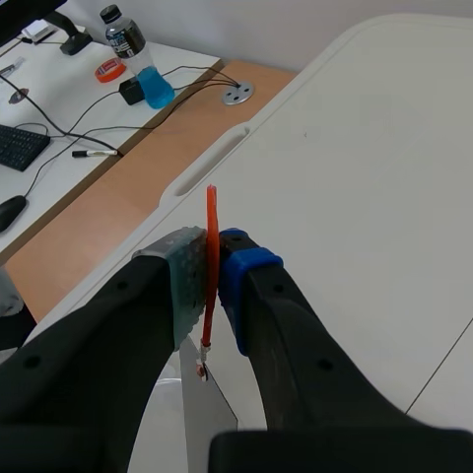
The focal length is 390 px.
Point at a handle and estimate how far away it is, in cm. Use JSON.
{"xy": [234, 137], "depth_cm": 41.5}
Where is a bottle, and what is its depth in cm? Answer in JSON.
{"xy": [123, 34], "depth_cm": 77.0}
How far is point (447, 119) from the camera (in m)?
0.32
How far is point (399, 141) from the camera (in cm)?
32.1
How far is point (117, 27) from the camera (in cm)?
76.0
